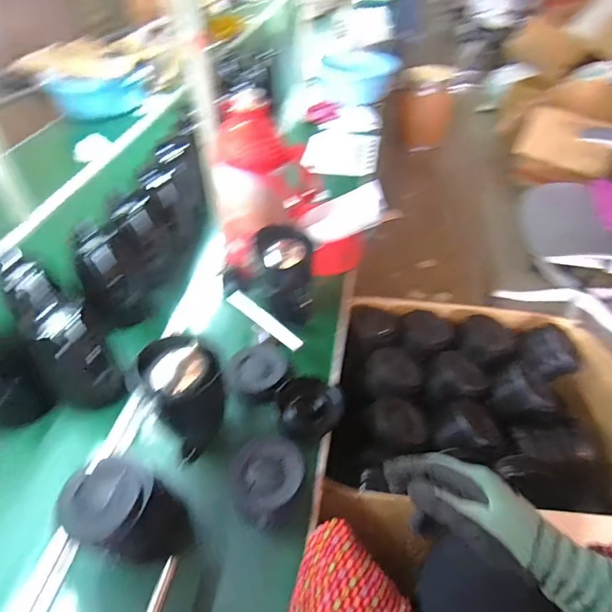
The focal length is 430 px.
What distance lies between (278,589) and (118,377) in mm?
451

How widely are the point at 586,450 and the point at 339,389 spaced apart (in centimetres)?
51.6

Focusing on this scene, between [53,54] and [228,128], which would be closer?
[228,128]

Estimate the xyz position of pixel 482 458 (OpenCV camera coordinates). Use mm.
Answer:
(327, 283, 775)

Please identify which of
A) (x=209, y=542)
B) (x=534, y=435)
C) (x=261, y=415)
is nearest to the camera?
(x=209, y=542)

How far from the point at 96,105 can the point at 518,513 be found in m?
1.975

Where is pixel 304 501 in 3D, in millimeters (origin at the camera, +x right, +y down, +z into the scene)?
(-2, 309, 666)

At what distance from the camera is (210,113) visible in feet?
3.005

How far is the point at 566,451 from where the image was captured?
847mm

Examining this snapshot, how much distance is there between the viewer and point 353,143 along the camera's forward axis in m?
1.748

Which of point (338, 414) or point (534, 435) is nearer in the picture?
point (338, 414)

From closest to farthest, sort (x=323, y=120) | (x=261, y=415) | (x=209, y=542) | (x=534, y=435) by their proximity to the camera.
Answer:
1. (x=209, y=542)
2. (x=261, y=415)
3. (x=534, y=435)
4. (x=323, y=120)

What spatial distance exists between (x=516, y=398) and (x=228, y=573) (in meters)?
0.655

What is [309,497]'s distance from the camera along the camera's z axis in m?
0.670

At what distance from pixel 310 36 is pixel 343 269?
4.837 feet

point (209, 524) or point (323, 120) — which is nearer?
point (209, 524)

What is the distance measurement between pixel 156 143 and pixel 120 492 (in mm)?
991

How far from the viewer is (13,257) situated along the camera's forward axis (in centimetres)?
80.3

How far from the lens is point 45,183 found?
1.695m

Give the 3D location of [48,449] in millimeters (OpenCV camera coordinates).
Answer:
(-447, 250, 747)

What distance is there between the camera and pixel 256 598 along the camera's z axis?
57.3 centimetres

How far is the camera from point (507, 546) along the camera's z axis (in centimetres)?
32.8

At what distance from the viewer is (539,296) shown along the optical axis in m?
2.041
